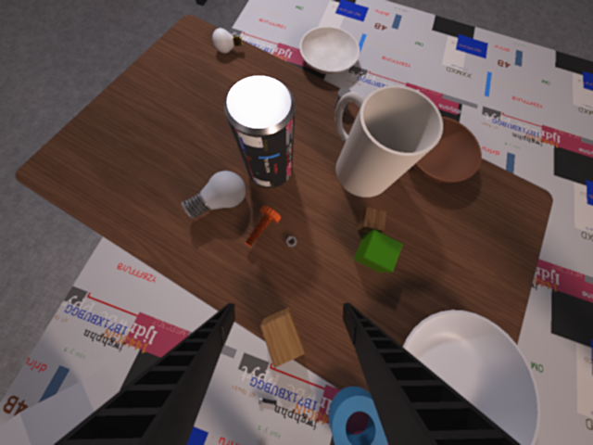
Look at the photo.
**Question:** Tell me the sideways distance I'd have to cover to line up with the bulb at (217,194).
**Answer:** Left: 8.7cm

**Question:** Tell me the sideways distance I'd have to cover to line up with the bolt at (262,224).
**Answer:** Left: 3.5cm

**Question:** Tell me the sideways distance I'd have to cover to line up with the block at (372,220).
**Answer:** Right: 10.6cm

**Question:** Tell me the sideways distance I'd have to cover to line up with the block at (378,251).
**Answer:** Right: 10.5cm

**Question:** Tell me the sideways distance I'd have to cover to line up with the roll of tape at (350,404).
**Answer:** Right: 6.5cm

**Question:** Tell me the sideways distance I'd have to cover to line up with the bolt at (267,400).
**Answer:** Left: 2.6cm

